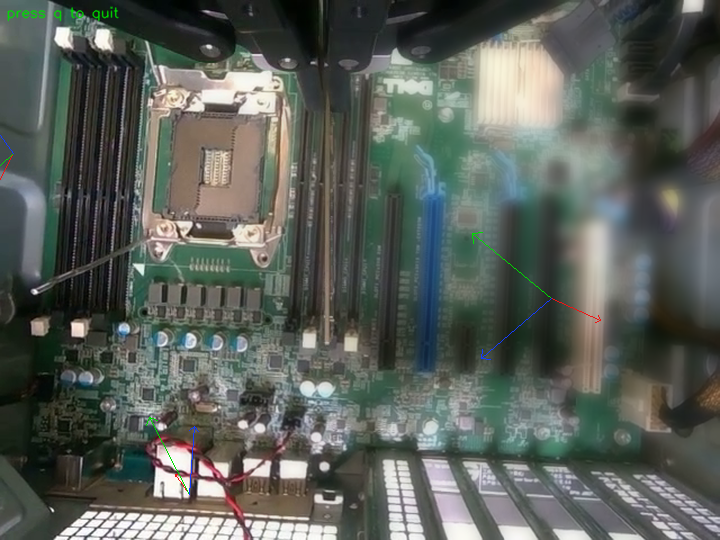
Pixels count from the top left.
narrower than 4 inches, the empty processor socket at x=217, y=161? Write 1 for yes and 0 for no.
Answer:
1
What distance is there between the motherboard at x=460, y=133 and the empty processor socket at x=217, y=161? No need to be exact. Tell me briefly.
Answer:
approx 5 inches
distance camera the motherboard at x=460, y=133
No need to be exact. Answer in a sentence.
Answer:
It's roughly 9 inches from the lens.
